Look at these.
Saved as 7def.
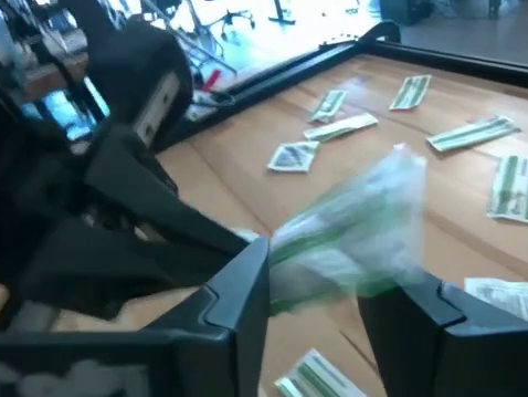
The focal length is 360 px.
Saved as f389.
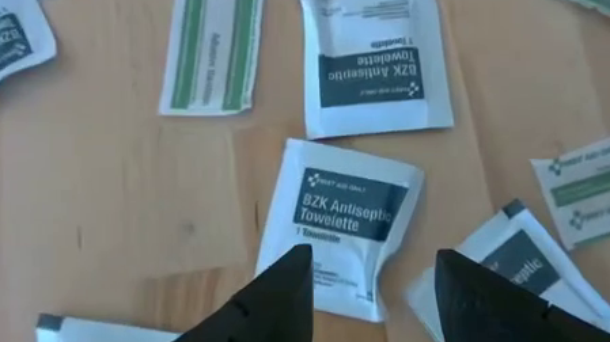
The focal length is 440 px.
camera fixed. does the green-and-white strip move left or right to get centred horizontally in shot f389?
right
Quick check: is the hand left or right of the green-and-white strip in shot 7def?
left
